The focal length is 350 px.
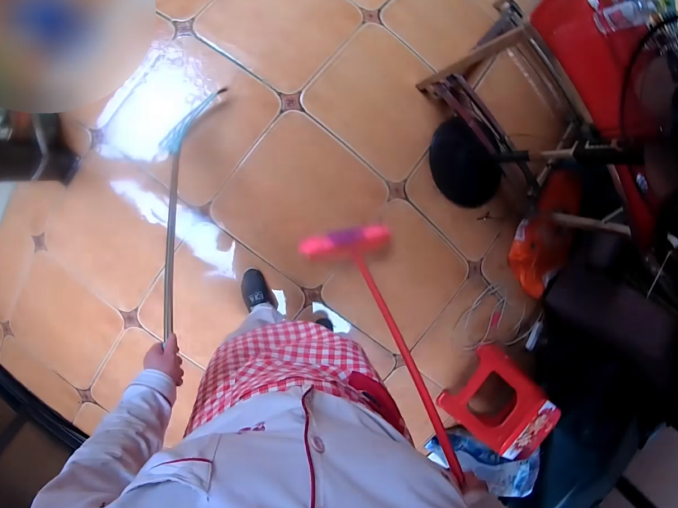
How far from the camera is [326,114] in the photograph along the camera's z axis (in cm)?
117.1

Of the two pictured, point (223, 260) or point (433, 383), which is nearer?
point (223, 260)

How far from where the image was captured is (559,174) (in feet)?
4.261

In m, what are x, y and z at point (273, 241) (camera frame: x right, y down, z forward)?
(-0.229, -0.042, 1.194)

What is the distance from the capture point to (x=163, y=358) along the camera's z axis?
46.9 cm

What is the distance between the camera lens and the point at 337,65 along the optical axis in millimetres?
1125

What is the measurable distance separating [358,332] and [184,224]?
785mm

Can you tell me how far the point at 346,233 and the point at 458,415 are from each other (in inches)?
40.05

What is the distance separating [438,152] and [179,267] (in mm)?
1065

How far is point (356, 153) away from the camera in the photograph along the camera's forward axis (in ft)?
3.874

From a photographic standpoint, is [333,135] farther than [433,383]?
No

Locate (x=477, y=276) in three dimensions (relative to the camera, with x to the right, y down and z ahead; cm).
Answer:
(60.0, 9.7, 140.6)

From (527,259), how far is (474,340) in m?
0.432

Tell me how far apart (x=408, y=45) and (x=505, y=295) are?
45.32 inches

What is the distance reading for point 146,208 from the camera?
3.735 ft

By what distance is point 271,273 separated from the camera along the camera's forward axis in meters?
1.208

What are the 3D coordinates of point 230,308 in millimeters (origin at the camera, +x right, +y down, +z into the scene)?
(-391, 200, 1202)

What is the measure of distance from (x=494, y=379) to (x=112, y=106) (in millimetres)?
2075

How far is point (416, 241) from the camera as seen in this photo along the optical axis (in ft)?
4.345

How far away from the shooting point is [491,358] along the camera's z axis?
4.674 feet
